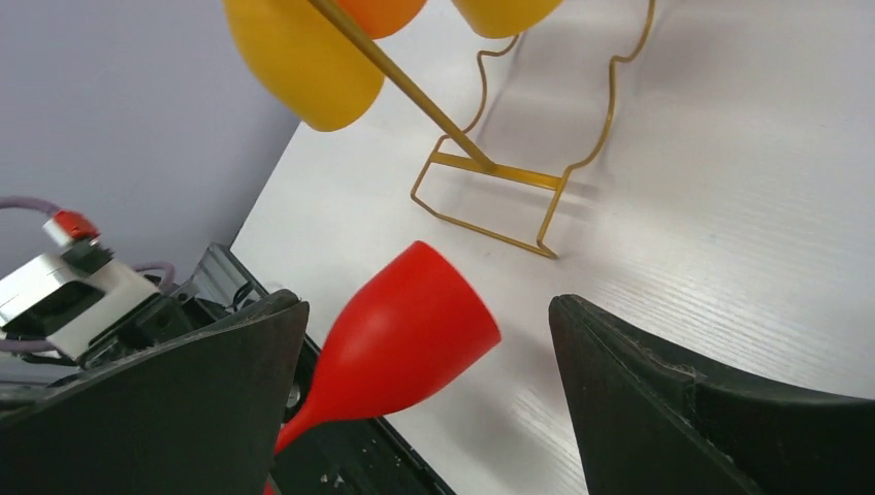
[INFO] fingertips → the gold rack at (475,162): 11 in.
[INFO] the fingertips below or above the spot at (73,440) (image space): Above.
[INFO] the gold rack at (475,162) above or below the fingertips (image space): Above.
